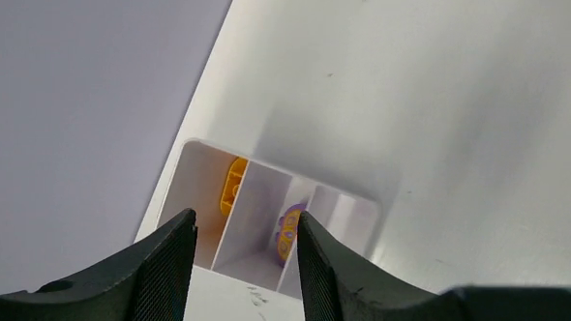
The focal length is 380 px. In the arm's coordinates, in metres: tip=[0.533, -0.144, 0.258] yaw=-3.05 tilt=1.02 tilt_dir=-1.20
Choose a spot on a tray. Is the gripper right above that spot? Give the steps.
Tray: at (345, 215)
Spot straight below the gripper: (356, 210)
Offset right in the picture ≈ -0.011 m
Offset up in the picture ≈ -0.005 m
Picture right, in the arm's axes = (cos(yaw), sin(yaw)) = (cos(-3.05), sin(-3.05)) = (-0.996, -0.091)
Picture up, in the arm's axes = (-sin(yaw), cos(yaw)) = (0.091, -0.996)
Move = offset right * picture right + offset up * picture up = -0.011 * (-0.996, -0.091) + (-0.005) * (0.091, -0.996) = (0.011, 0.006) m
Goal = tip + move = (0.533, -0.144) + (0.011, 0.006) = (0.544, -0.138) m
Distance to move = sqrt(0.011^2 + 0.006^2) = 0.013 m
Lined up (within 0.02 m)? 0.013 < 0.02, so yes
